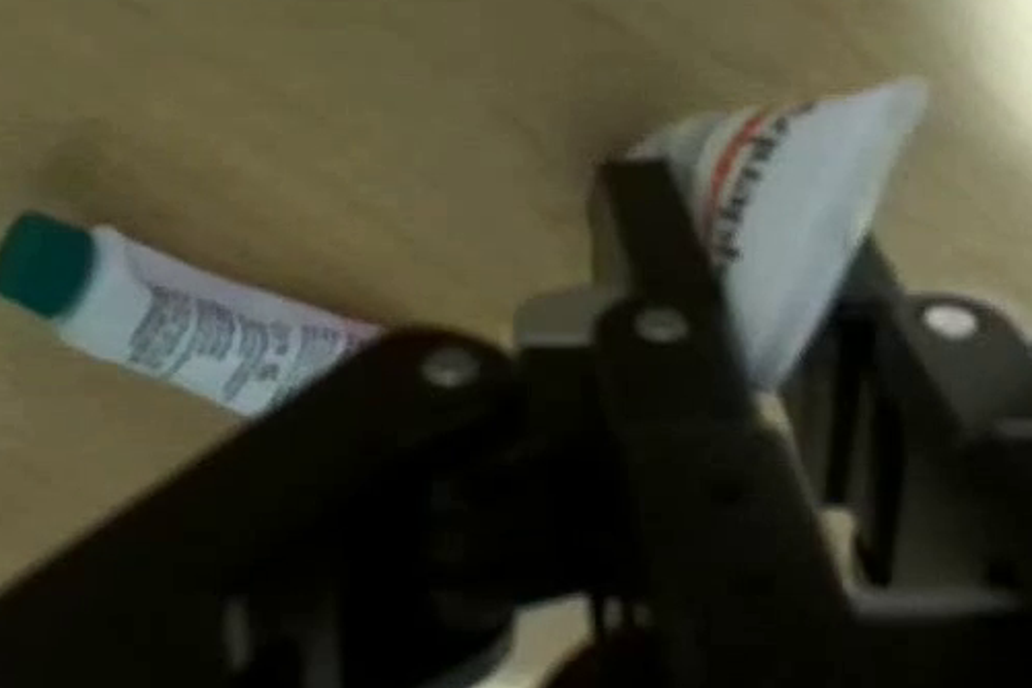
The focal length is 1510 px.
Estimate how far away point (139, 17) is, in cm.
18.8
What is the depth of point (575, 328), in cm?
13.5
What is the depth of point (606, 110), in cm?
20.4
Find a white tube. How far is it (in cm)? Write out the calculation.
Pixel: (141, 310)
Opposite edges: (156, 376), (197, 267)
Size in pixels = √((197 − 156)² + (376 − 267)²) = 116 px
True size ≈ 1.5 cm
Distance from the camera = focal length × true size ÷ size in pixels = 1510 × 1.5 ÷ 116 = 19.5 cm
